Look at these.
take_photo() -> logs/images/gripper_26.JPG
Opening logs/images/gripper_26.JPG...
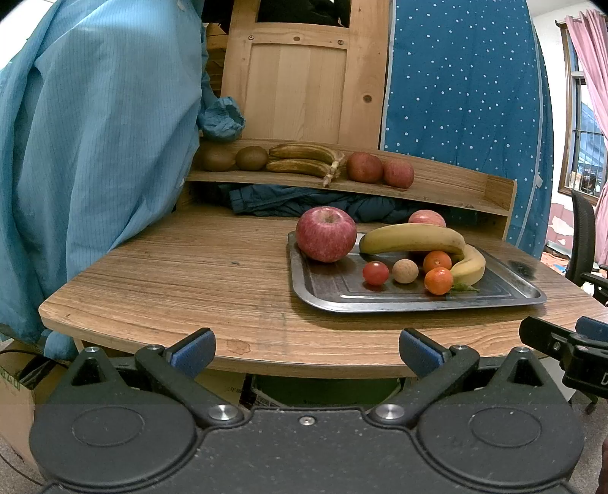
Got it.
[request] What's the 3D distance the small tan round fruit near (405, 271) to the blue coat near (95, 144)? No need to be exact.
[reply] 37 cm
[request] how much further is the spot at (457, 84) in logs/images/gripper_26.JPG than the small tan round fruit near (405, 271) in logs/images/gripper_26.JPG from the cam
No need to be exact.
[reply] 21 cm
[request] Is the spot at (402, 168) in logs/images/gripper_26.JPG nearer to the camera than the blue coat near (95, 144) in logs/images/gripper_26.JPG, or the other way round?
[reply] The blue coat near (95, 144) in logs/images/gripper_26.JPG
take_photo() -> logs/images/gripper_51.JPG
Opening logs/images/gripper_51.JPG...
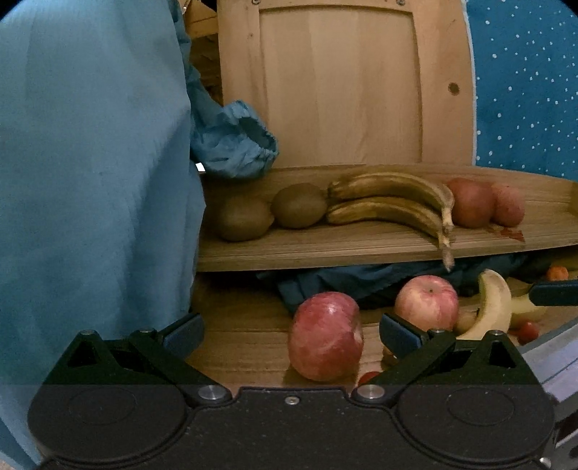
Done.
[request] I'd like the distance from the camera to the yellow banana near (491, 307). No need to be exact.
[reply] 19 cm
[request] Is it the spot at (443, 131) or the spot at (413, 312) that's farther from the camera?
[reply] The spot at (443, 131)
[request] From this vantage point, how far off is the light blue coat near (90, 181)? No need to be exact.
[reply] 11 cm
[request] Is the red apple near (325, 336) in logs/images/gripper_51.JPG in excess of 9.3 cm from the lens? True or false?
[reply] True
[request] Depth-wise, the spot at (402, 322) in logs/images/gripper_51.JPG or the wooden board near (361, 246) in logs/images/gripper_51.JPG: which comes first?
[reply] The spot at (402, 322) in logs/images/gripper_51.JPG
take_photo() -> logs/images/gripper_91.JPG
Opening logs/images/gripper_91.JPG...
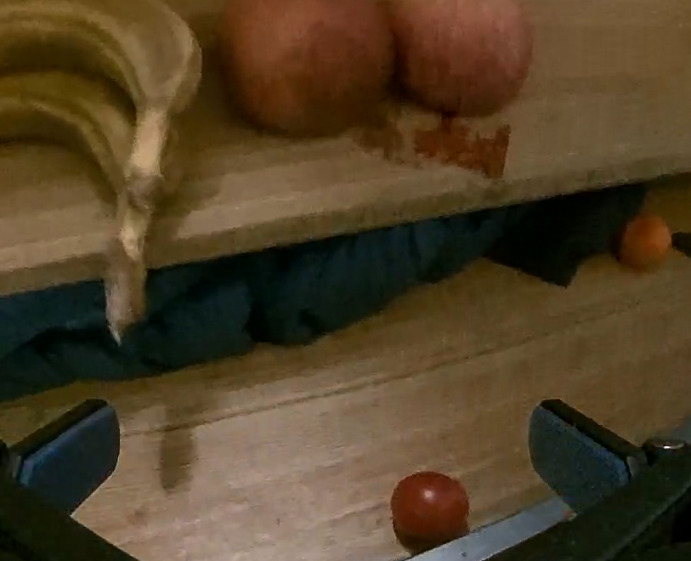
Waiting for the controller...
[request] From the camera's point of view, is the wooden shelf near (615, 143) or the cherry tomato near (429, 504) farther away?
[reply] The wooden shelf
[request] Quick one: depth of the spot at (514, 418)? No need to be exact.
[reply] 24 cm
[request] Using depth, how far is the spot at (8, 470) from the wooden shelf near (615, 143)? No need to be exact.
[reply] 27 cm
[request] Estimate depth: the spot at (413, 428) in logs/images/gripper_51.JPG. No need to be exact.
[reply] 4 cm
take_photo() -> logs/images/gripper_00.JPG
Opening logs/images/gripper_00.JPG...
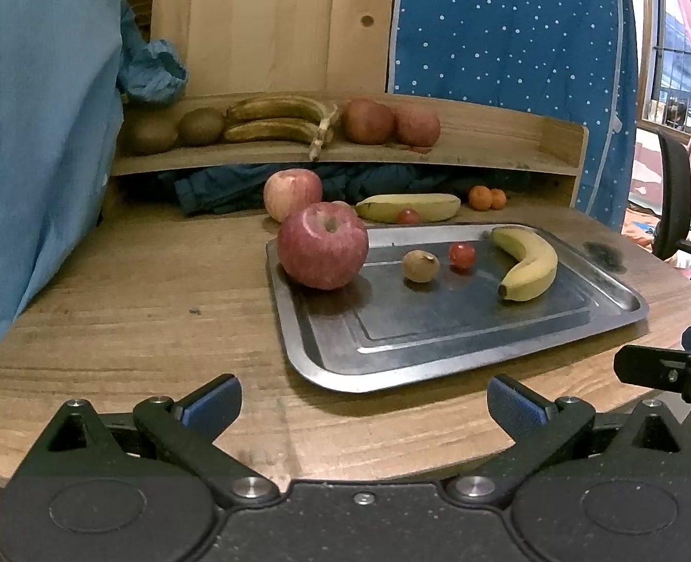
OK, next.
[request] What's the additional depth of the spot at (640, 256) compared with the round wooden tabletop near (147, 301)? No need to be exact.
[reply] 12 cm
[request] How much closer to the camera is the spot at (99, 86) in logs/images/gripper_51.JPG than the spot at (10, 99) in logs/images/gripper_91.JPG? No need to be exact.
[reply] 10 cm
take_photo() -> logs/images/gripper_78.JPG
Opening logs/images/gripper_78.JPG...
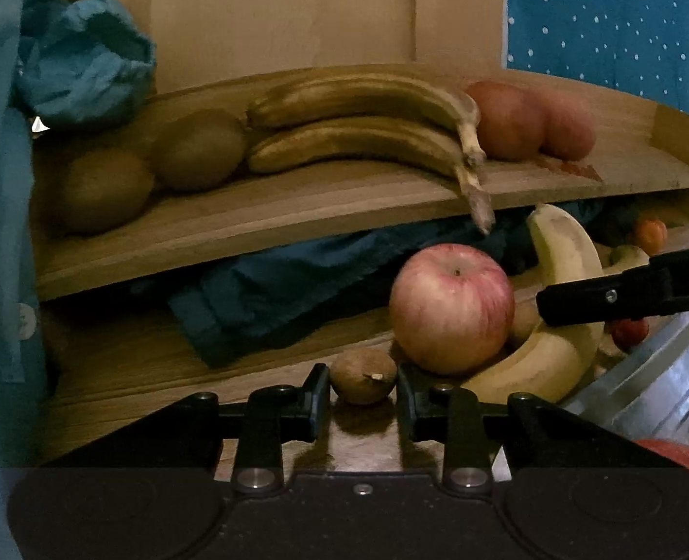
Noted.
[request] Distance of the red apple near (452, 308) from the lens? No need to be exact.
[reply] 15 cm
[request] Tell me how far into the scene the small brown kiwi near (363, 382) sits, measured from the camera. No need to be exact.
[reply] 14 cm
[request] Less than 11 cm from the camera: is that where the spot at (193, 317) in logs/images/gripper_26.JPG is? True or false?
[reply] False
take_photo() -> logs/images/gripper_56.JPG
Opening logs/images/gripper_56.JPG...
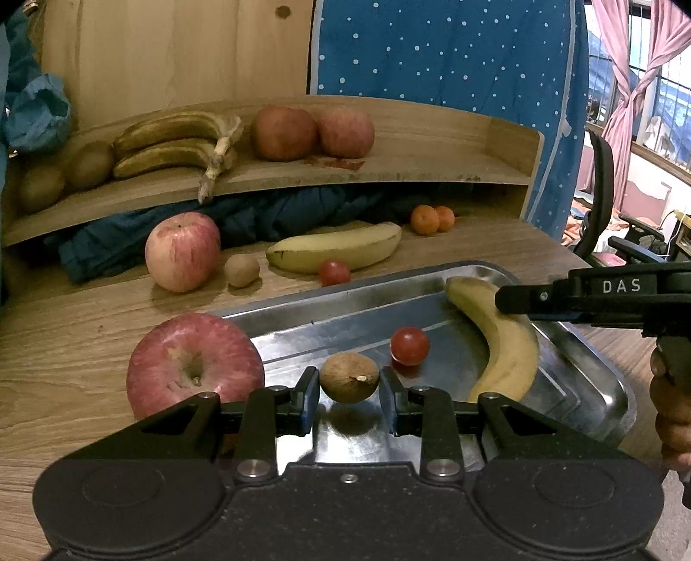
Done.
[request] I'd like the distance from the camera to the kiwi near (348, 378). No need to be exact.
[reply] 14 cm
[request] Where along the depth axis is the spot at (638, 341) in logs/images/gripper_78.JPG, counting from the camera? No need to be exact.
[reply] 16 cm
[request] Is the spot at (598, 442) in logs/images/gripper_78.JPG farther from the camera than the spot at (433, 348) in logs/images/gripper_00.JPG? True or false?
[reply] False
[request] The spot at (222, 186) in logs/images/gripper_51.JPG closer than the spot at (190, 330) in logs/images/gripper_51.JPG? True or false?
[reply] False
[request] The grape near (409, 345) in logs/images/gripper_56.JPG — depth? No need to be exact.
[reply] 19 cm
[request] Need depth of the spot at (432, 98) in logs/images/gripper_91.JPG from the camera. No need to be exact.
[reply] 26 cm
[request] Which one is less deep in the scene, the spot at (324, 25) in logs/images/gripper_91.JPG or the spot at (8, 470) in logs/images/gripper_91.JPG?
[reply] The spot at (8, 470) in logs/images/gripper_91.JPG
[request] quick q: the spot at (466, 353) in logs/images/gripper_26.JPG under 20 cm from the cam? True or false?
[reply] True
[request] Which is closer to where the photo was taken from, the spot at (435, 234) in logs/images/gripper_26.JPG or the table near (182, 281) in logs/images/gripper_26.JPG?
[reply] The table near (182, 281) in logs/images/gripper_26.JPG
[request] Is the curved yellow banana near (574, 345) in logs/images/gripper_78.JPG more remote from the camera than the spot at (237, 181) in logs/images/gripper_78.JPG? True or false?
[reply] False
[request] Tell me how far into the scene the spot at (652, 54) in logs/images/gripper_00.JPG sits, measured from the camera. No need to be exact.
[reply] 171 cm
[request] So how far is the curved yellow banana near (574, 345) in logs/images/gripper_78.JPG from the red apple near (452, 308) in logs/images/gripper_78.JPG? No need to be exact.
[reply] 6 cm
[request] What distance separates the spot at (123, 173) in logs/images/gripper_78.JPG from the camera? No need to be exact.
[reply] 18 cm
